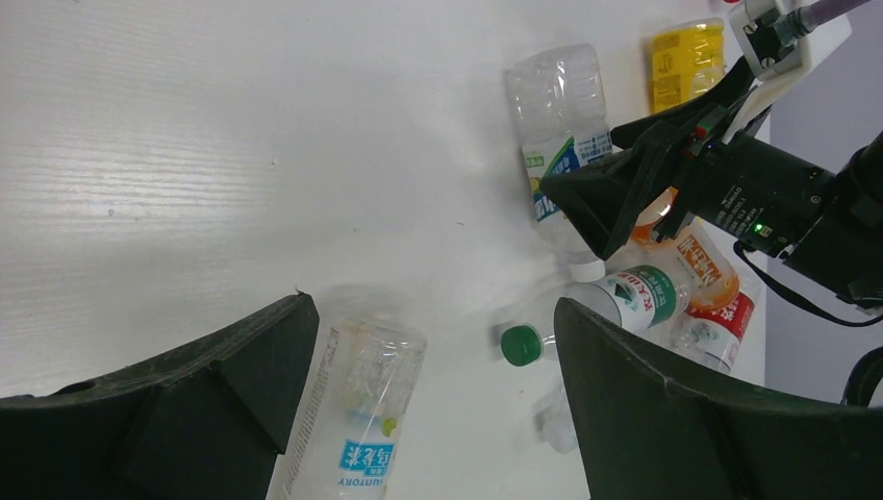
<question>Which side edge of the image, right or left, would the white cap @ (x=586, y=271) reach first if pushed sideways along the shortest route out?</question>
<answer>right</answer>
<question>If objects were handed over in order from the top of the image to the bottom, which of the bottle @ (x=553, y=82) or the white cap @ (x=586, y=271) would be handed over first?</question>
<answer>the bottle</answer>
